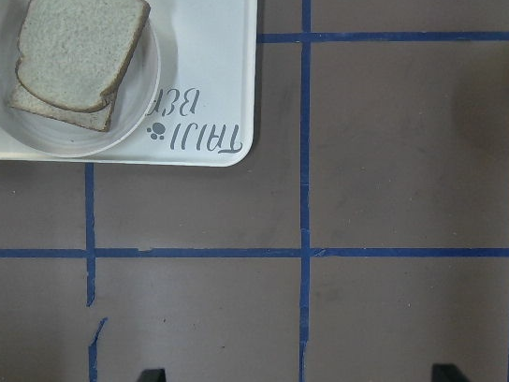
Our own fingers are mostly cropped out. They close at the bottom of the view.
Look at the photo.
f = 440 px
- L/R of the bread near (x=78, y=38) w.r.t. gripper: left
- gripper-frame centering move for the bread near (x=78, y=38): 20.1cm left / 20.8cm up
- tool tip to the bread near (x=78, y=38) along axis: 30.3cm
